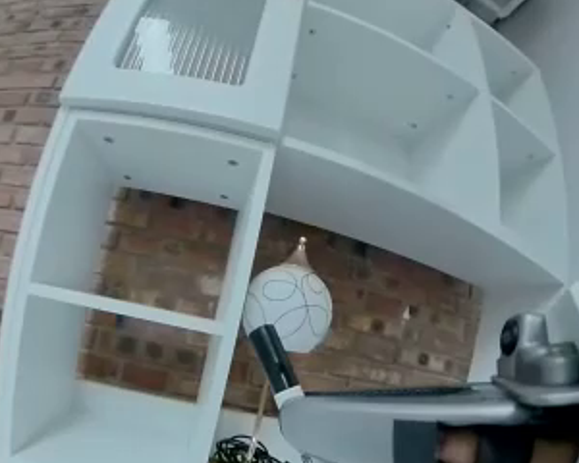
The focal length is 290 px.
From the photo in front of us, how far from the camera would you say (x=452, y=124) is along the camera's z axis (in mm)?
671

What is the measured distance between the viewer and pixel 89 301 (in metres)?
0.280

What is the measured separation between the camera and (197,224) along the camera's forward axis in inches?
25.46

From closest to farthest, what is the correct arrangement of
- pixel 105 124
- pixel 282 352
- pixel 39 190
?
pixel 282 352 → pixel 39 190 → pixel 105 124

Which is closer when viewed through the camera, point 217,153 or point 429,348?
point 217,153

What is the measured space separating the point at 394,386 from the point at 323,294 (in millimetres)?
495

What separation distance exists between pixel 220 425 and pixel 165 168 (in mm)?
493

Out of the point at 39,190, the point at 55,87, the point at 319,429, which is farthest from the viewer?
the point at 55,87

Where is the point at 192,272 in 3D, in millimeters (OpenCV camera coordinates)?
(-211, 85, 614)

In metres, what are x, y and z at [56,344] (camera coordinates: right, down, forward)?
(-0.355, 0.155, 0.332)

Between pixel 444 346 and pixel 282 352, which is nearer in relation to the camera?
pixel 282 352

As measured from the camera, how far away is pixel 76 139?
0.343 meters

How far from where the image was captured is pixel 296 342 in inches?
14.50

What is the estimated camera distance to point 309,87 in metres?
0.712

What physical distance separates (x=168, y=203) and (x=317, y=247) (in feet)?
1.182

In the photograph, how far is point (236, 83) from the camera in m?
0.397

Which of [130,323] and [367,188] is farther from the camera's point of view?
[130,323]

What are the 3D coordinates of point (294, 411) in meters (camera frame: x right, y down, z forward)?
(0.006, 0.084, 0.123)

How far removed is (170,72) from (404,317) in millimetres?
733

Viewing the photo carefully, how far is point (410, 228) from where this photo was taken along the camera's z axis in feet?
1.865

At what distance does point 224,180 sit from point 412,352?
0.641 metres

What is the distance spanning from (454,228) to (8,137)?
102.1 centimetres

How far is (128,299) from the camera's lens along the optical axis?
0.554 meters
